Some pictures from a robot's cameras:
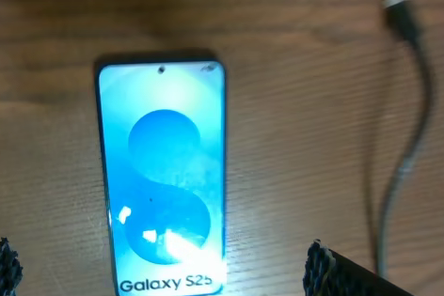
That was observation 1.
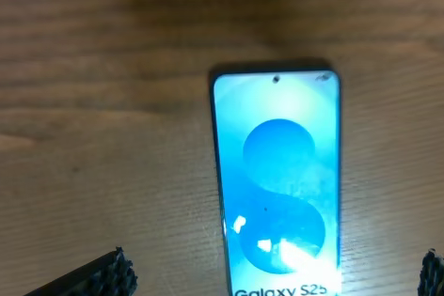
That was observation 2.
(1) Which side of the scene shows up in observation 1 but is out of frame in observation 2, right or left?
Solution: right
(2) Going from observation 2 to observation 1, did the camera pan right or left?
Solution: right
